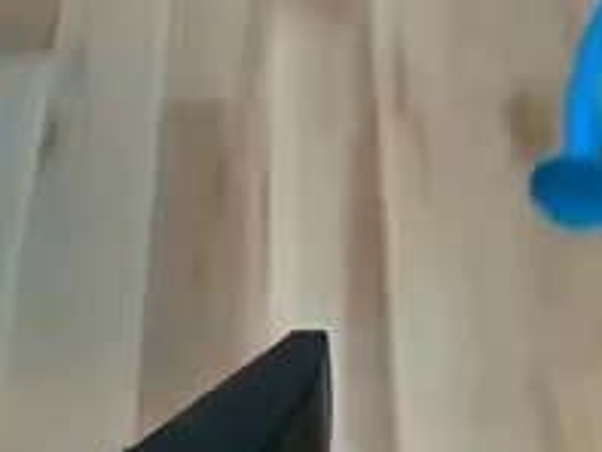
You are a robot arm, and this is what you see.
Input: Please report the distance between the lens and the surface at x=576, y=282. Measure in inches.
Output: 15 in
Input: Does the surface at x=145, y=32 sit beyond the 8.6 in mark from the camera?
Output: Yes
Input: Need to know the nearer one: the surface at x=472, y=44 or the surface at x=215, y=319.
Output: The surface at x=215, y=319
Input: What distance is the surface at x=414, y=1 from the camera at in inches?
Output: 18 in
Input: Estimate the distance that separates the surface at x=576, y=282 and the surface at x=414, y=1. Measure in inches.
Output: 6 in
